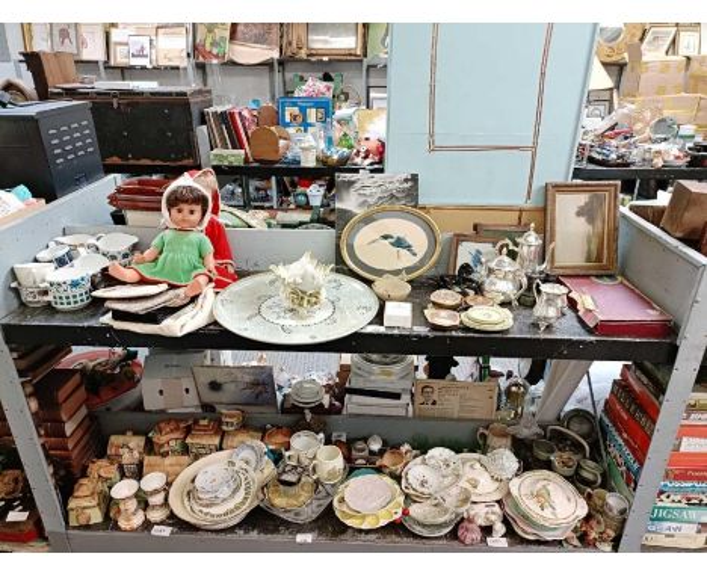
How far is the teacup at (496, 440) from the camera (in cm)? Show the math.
Endpoints: (477, 438), (512, 438)
True span ≈ 12.6 cm
Span in pixels = 512 − 477 = 35 px
Focal length ≈ 530 px
Distance from the camera = focal length × true span / span in pixels = 530 × 12.6 / 35 = 190.8 cm
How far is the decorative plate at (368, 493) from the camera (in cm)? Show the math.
Endpoints: (342, 493), (393, 493)
True span ≈ 17.1 cm
Span in pixels = 393 − 342 = 51 px
Distance from the camera = focal length × true span / span in pixels = 530 × 17.1 / 51 = 177.7 cm
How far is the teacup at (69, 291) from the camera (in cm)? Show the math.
Endpoints: (47, 289), (92, 289)
True span ≈ 12.6 cm
Span in pixels = 92 − 47 = 45 px
Distance from the camera = focal length × true span / span in pixels = 530 × 12.6 / 45 = 148.4 cm
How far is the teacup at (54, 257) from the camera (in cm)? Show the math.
Endpoints: (34, 260), (72, 254)
True span ≈ 11.8 cm
Span in pixels = √((72 − 34)² + (260 − 254)²) = 38 px
Distance from the camera = focal length × true span / span in pixels = 530 × 11.8 / 38 = 164.6 cm
